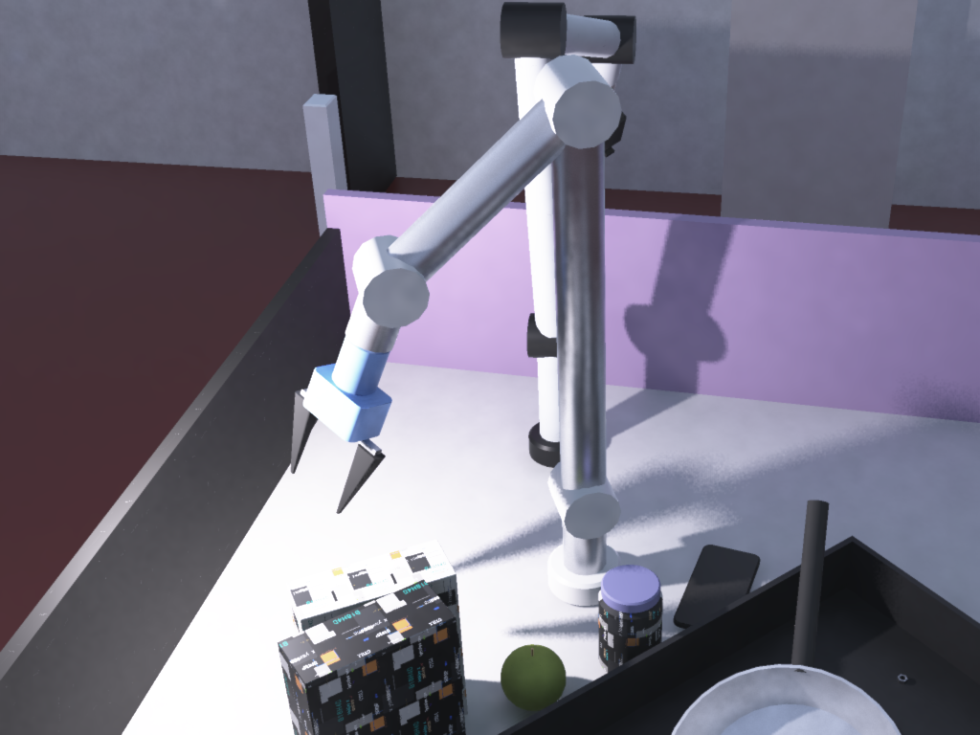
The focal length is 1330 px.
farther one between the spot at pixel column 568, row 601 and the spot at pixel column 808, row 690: the spot at pixel column 568, row 601
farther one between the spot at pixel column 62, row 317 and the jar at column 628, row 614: the spot at pixel column 62, row 317
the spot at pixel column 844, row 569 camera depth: 1.57 meters
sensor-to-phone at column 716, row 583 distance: 1.60 meters
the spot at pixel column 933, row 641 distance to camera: 1.49 meters
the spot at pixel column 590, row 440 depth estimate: 1.47 meters
